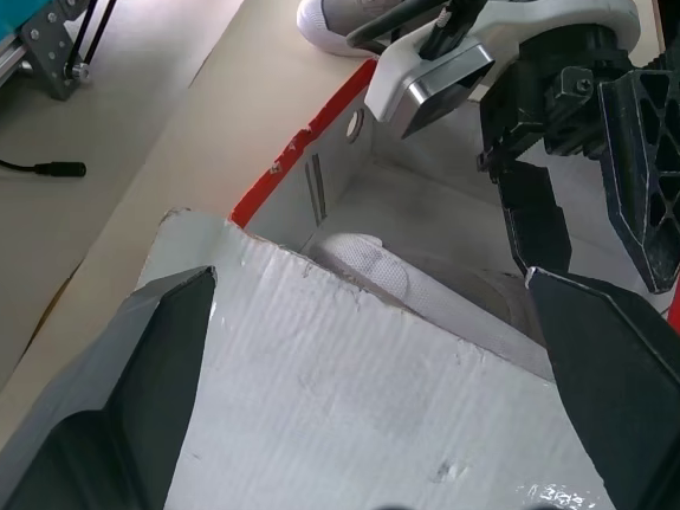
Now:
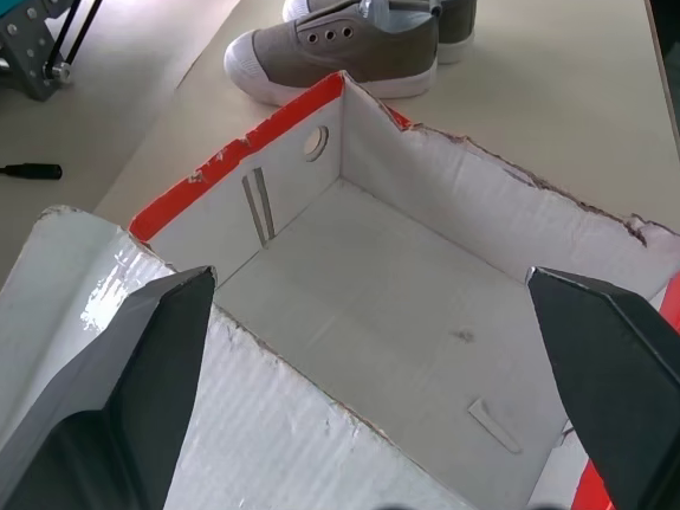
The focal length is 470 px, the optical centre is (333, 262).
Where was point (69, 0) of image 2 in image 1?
[85, 2]
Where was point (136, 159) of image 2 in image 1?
[155, 154]
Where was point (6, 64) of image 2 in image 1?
[30, 67]
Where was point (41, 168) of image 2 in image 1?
[67, 166]
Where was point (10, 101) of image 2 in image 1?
[33, 101]
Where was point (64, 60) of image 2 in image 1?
[83, 61]
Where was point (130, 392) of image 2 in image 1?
on the gripper
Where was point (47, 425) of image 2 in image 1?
on the gripper
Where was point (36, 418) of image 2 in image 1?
on the gripper
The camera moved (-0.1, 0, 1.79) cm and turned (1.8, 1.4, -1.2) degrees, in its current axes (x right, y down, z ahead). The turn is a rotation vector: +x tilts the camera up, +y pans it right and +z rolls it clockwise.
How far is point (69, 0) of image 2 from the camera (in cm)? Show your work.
In image 1: (85, 2)
Lens distortion: too large to triangulate
Estimated depth ≈ 35.9 cm
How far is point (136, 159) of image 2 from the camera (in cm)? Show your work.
In image 1: (155, 154)
Lens distortion: small
With the camera's turn undone = (155, 154) rotated by (-1.8, -1.4, 1.2) degrees = (145, 165)
Disparity in x = 145 − 136 = 9 px, too small to triangulate
Estimated depth ≈ 32.7 cm
